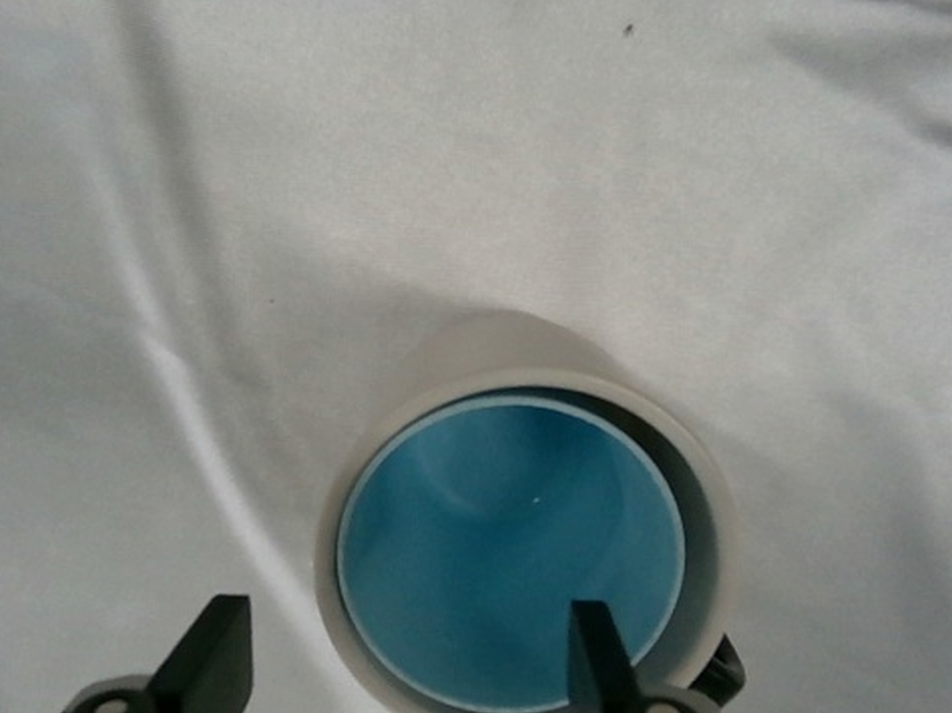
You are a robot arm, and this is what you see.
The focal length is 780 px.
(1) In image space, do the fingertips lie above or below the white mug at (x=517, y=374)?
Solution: Below.
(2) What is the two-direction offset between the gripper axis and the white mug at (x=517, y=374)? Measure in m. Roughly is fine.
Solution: Right: 0.02 m / up: 0.06 m.
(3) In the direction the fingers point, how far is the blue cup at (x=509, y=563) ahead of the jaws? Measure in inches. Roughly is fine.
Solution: About 2 in.
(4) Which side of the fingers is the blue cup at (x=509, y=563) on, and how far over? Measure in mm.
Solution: Right: 25 mm.
